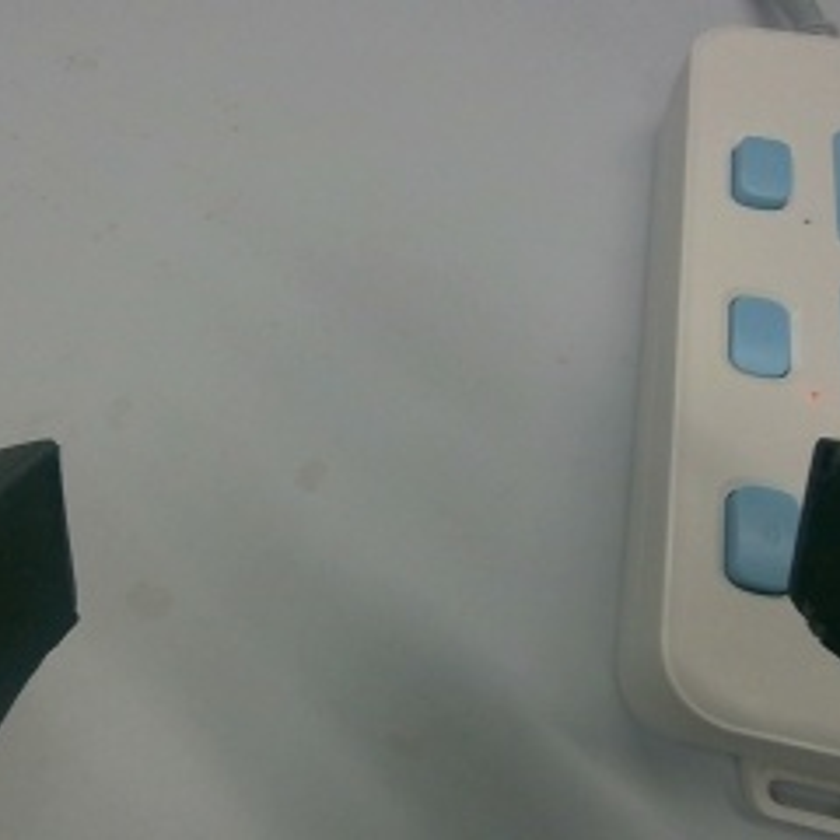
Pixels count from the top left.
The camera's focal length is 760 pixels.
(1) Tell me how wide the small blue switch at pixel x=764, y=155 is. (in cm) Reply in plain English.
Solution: Edge to edge, the small blue switch at pixel x=764, y=155 spans 1.3 centimetres.
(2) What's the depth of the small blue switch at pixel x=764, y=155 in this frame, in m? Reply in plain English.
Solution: The small blue switch at pixel x=764, y=155 appears at a camera distance of 0.164 metres.
